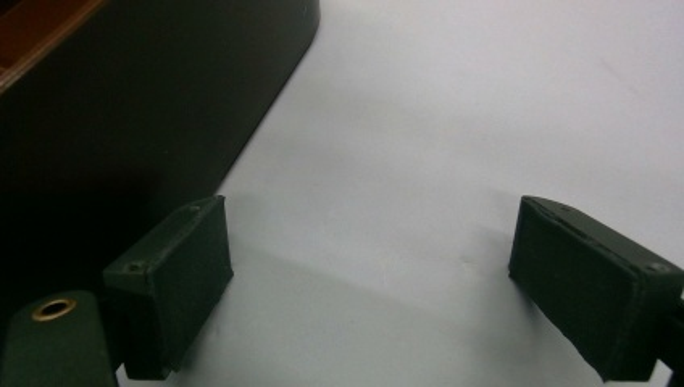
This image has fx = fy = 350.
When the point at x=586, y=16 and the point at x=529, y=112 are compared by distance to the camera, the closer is the point at x=529, y=112.
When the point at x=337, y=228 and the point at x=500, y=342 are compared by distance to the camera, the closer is the point at x=500, y=342.
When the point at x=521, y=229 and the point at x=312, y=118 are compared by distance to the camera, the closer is the point at x=521, y=229.
